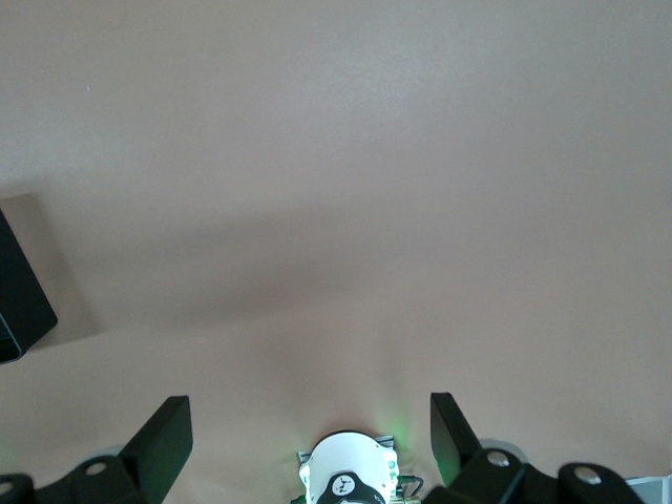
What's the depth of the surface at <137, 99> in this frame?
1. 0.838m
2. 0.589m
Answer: 2. 0.589m
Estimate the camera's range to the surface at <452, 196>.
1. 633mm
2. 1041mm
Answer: 1. 633mm
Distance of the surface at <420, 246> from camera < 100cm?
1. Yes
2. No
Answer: 1. Yes
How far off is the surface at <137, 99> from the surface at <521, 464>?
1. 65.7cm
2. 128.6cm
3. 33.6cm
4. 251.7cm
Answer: 1. 65.7cm
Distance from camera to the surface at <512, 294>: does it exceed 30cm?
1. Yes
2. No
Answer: 1. Yes
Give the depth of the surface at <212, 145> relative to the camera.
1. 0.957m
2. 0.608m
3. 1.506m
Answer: 2. 0.608m
